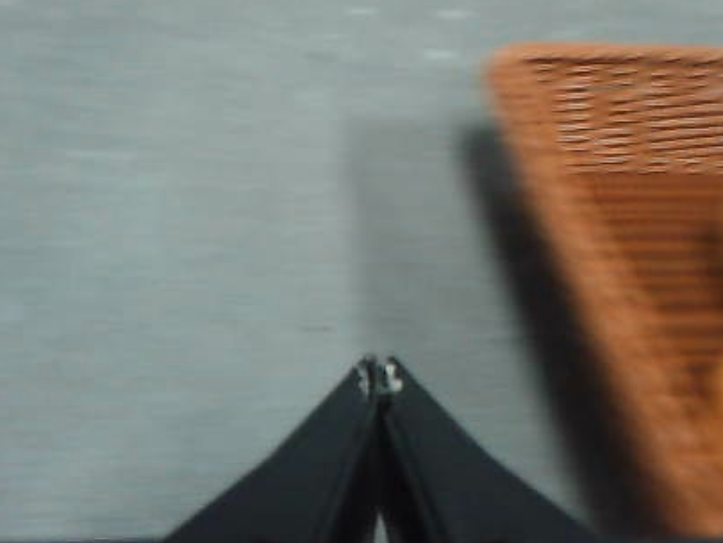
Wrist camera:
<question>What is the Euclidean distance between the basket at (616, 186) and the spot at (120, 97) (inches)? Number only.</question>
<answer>10.2</answer>
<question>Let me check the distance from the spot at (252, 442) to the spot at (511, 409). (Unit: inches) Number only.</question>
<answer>3.4</answer>
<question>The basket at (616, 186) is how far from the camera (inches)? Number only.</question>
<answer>14.9</answer>
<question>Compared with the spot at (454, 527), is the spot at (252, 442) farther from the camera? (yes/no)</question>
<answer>yes</answer>
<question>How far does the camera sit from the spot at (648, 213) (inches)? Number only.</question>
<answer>14.3</answer>
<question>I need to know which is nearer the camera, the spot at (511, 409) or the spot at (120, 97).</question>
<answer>spot at (511, 409)</answer>
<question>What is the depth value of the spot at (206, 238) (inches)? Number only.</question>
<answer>13.3</answer>
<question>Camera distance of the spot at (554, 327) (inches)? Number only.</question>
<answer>12.3</answer>
